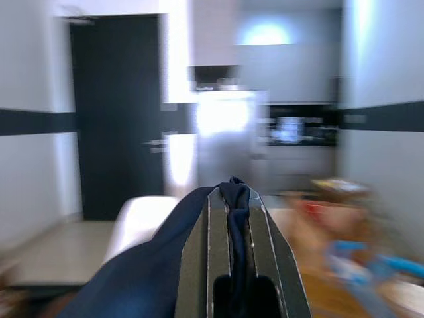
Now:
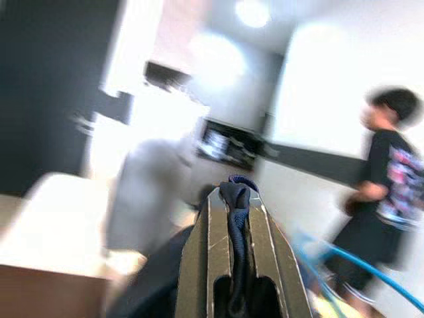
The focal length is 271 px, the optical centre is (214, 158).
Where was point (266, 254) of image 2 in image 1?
on the gripper
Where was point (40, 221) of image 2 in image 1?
[125, 246]
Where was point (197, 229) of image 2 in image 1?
on the gripper
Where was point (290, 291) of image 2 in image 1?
on the gripper
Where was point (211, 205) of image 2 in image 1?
on the gripper
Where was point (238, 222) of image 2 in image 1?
on the gripper
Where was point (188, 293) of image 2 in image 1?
on the gripper
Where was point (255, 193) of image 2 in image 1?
on the gripper
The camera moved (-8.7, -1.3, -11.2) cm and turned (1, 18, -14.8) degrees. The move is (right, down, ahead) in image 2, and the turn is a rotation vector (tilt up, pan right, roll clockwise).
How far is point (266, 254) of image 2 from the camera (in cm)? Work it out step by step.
Match in image 1: it moves with the camera, so can't triangulate
Estimated depth ≈ 7.1 cm
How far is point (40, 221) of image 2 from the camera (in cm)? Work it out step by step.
Match in image 1: (125, 246)
Lens distortion: small
With the camera's turn undone = (125, 246) rotated by (-1, -18, 14.8) degrees = (-10, 226)
Disparity in x = -10 - 40 = -50 px
Pixels from centre = -10 - 214 = -224 px
Depth = (focal length * move right - pixels from centre * move ahead) / disparity = (271 * (-8.7) - (-224) * (-11.2)) / (-50) = (-2357.7 - 2508.8) / (-50) = -4866.5 / (-50) = 97.3 cm
